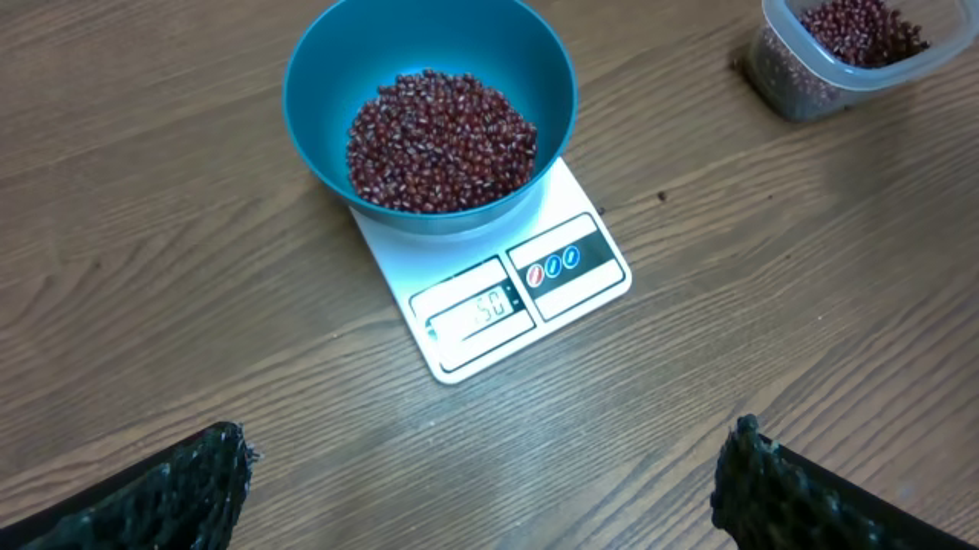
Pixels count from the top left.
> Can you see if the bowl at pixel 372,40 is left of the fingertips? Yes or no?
Yes.
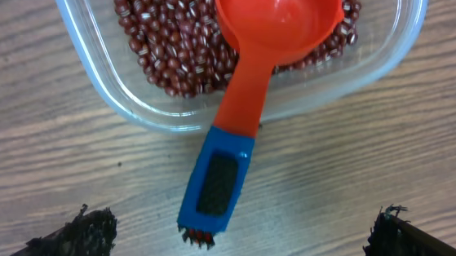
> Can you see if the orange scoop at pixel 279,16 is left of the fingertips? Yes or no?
No.
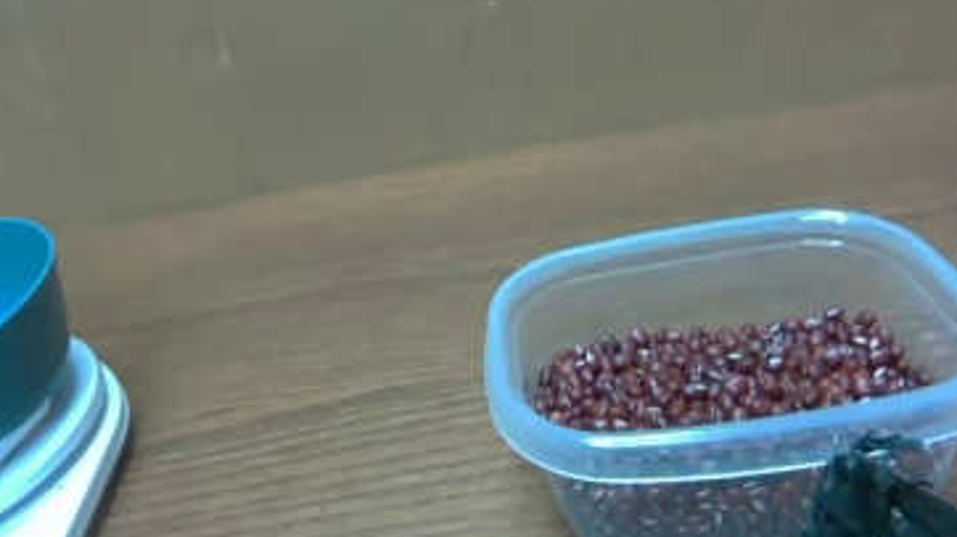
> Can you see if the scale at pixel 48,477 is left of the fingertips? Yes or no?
Yes.
